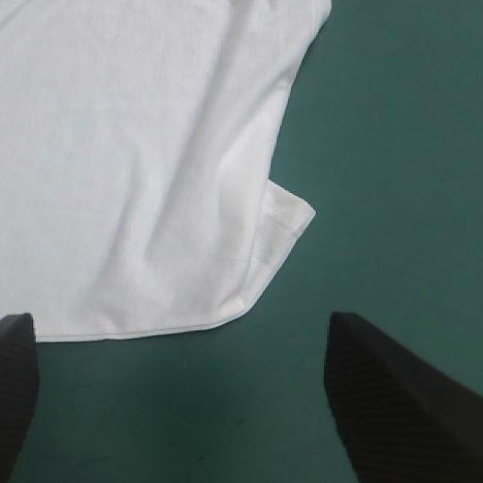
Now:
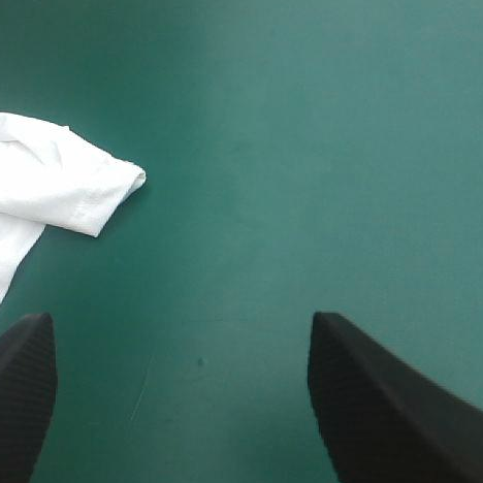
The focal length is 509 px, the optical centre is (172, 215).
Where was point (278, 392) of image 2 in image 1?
[330, 216]
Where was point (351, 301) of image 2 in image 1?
[403, 157]
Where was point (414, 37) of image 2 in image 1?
out of view
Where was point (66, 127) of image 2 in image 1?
out of view
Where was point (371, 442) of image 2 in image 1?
on the gripper
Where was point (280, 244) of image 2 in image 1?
[351, 100]
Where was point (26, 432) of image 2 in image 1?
on the gripper
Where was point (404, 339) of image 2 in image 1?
[440, 192]
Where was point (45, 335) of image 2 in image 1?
on the gripper
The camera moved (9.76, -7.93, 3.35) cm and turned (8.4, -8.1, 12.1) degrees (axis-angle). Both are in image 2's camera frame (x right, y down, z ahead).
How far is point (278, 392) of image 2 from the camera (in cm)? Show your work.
In image 1: (330, 216)
Lens distortion: small
With the camera's turn undone = (330, 216) rotated by (-8.4, 8.1, -12.1) degrees = (419, 250)
Disparity in y = 250 - 392 = -142 px
Pixels from centre = 250 - 215 = 35 px
Depth = (focal length * move down - pixels from centre * move ahead) / disparity = (509 * (-7.93) - 35 * 3.35) / (-142) = (-4036.37 - 117.25) / (-142) = -4153.62 / (-142) = 29.3 cm
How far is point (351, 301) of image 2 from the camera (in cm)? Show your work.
In image 1: (403, 157)
Lens distortion: small
With the camera's turn undone = (403, 157) rotated by (-8.4, 8.1, -12.1) degrees = (481, 172)
Disparity in x = 481 - 351 = 130 px
Pixels from centre = 481 - 172 = 309 px
Depth = (focal length * move right - pixels from centre * move ahead) / disparity = (509 * 9.76 - 309 * 3.35) / 130 = (4967.84 - 1035.15) / 130 = 3932.69 / 130 = 30.3 cm
